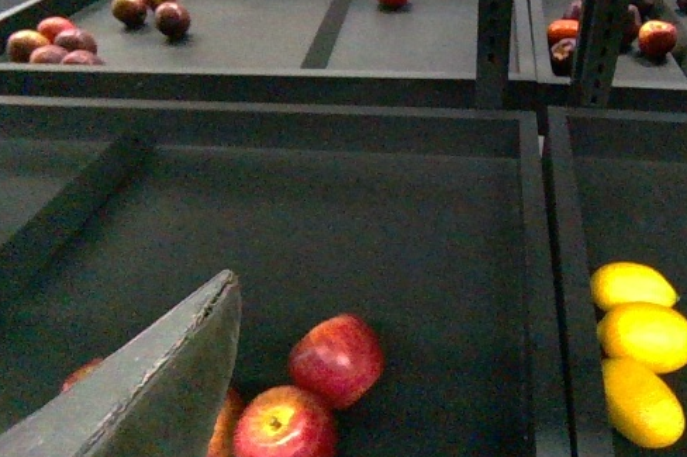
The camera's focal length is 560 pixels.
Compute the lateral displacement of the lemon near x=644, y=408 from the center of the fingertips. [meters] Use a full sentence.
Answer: Centering the tool tip on the lemon near x=644, y=408 calls for a sideways translation of 0.172 meters right.
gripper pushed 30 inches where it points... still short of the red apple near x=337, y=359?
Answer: No
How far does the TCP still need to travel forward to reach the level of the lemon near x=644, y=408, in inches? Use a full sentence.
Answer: Along the tool axis, the lemon near x=644, y=408 sits beyond the tool tip by 8.8 inches.
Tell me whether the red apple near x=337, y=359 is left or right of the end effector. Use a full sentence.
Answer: Horizontally, the red apple near x=337, y=359 is offset from the gripper to the left.
